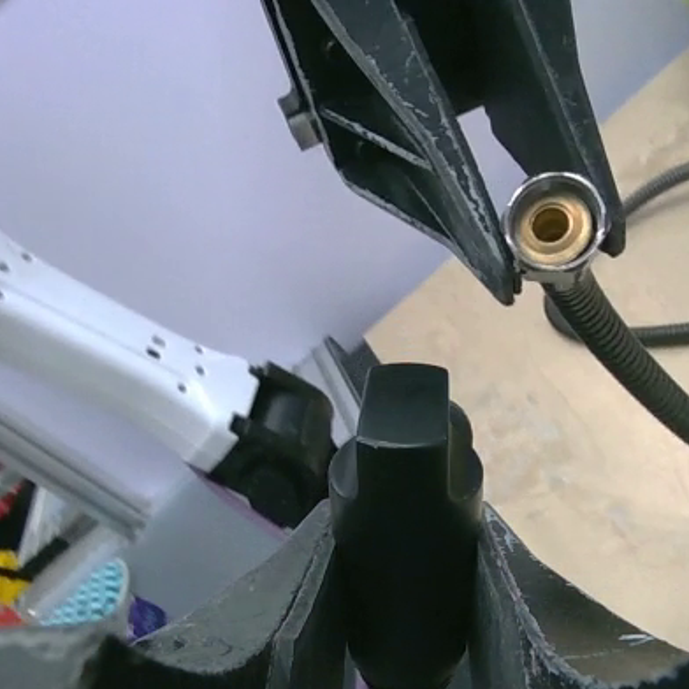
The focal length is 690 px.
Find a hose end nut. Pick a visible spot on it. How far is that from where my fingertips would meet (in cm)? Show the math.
Where the fingertips would meet: at (408, 515), depth ≈ 14.9 cm
Hose end nut: at (554, 220), depth ≈ 15.7 cm
Ahead = object depth − fingertip depth = 15.7 − 14.9 = 0.8 cm
Right of the fingertips ≈ 3.3 cm
Down from the fingertips ≈ -6.6 cm
Straight-line distance = √(ahead² + right² + down²) = √(0.8² + 3.3² + (-6.6)²) = 7.4 cm
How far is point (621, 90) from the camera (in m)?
0.728
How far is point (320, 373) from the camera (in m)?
0.749
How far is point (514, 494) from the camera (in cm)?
47.8
